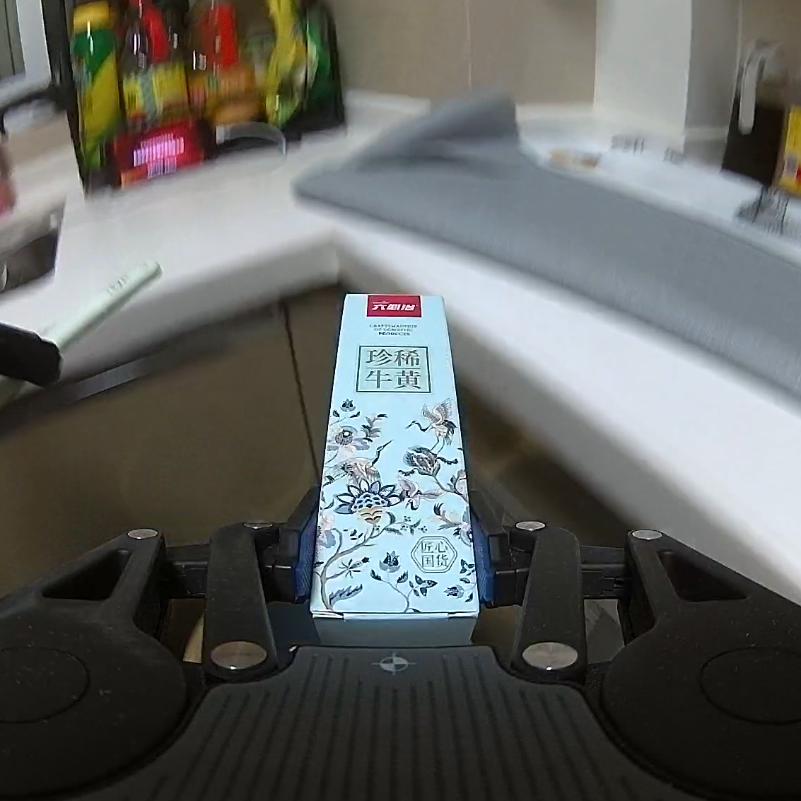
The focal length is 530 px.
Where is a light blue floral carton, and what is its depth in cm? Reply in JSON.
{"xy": [394, 558], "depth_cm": 10.2}
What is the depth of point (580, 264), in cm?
32.7
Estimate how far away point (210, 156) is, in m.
0.672
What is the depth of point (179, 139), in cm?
63.9
